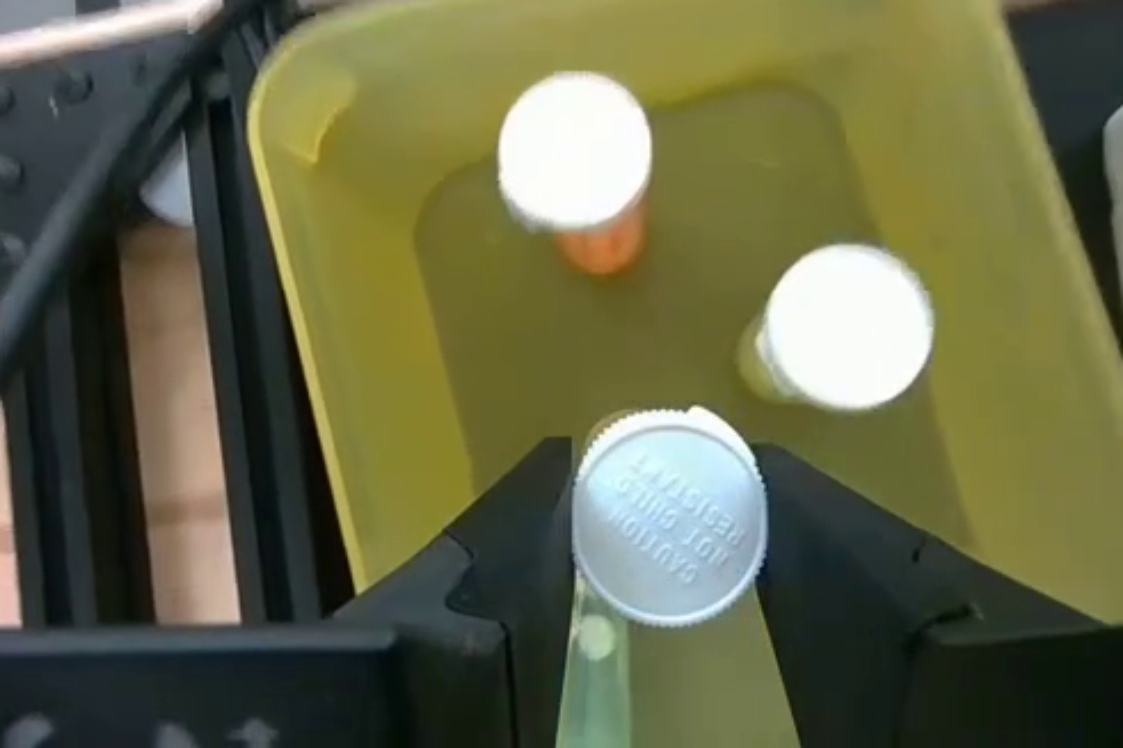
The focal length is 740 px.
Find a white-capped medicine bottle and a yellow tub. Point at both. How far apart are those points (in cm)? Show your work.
White-capped medicine bottle: at (668, 524), depth ≈ 9.2 cm
Yellow tub: at (1037, 337), depth ≈ 13.8 cm
Gap in the image plane ≈ 7.7 cm
Depth gap = 13.8 - 9.2 = 4.6 cm
Distance = √(gap in the image plane² + depth gap²) = √(7.7² + 4.6²) = 9.0 cm
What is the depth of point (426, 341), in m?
0.20
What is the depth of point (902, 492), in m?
0.19
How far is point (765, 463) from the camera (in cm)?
9.7
